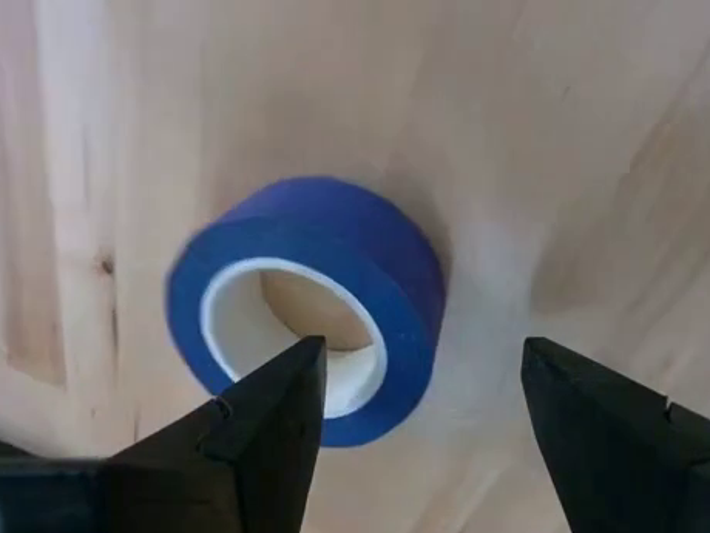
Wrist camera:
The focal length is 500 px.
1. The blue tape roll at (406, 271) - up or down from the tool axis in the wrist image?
up
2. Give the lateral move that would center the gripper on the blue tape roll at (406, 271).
left 6mm
